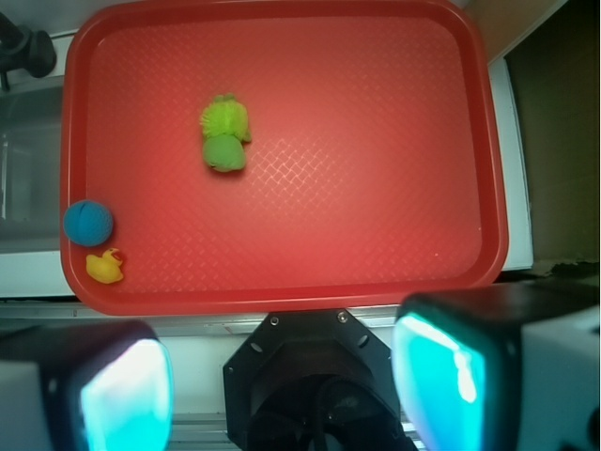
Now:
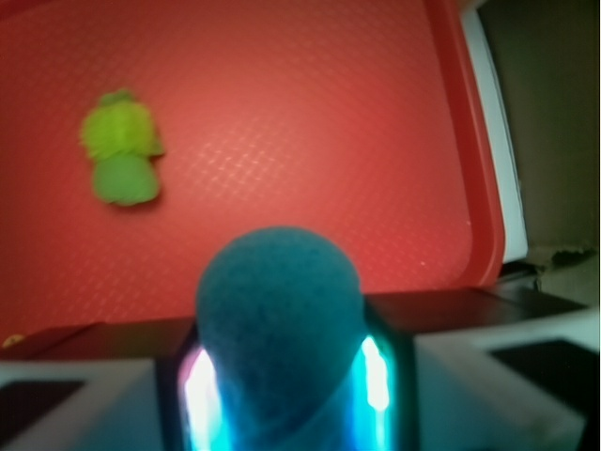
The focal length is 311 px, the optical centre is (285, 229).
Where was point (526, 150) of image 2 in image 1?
[536, 177]
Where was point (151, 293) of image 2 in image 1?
[224, 239]
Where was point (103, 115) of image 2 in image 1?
[217, 107]
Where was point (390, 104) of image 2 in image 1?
[423, 127]
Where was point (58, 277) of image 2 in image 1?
[160, 217]
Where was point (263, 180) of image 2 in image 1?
[318, 170]
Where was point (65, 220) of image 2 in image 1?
[173, 177]
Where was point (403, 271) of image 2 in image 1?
[419, 257]
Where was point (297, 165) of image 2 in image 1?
[345, 163]
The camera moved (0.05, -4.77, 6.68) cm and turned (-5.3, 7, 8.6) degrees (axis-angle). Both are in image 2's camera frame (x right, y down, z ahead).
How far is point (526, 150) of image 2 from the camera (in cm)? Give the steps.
Same point in image 1: (536, 177)
Lens distortion: too large to triangulate
Depth ≈ 23.9 cm
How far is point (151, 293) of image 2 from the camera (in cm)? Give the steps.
Same point in image 1: (224, 239)
Lens distortion: small
Corrected for the turn = (224, 239) rotated by (5.3, -7, -8.6) degrees = (184, 222)
Disparity in y = 222 - 293 = -71 px
Pixels from centre = 222 - 229 = -7 px
Depth = (focal length · move down - pixels from centre · move ahead) / disparity = (311 · (-4.77) - (-7) · 6.68) / (-71) = (-1483.47 - (-46.76)) / (-71) = -1436.71 / (-71) = 20.2 cm
